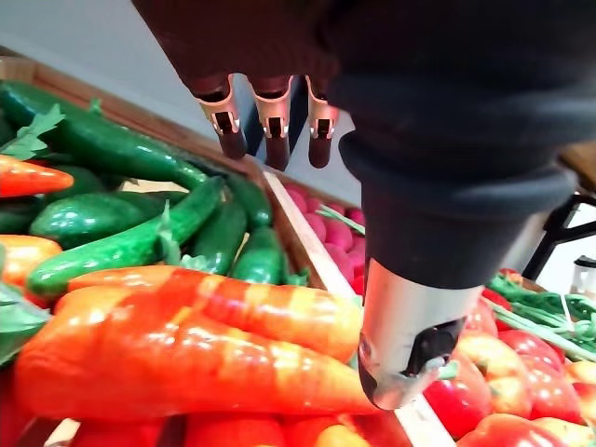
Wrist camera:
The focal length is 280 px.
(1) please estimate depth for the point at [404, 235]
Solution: 6.4 cm
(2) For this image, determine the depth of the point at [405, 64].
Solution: 4.7 cm
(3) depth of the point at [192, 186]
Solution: 31.6 cm
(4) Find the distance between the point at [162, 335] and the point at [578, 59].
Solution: 13.3 cm
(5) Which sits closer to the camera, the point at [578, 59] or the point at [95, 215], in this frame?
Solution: The point at [578, 59]
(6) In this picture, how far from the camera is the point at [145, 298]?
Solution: 11.8 cm
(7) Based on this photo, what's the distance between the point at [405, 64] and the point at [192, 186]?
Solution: 30.6 cm
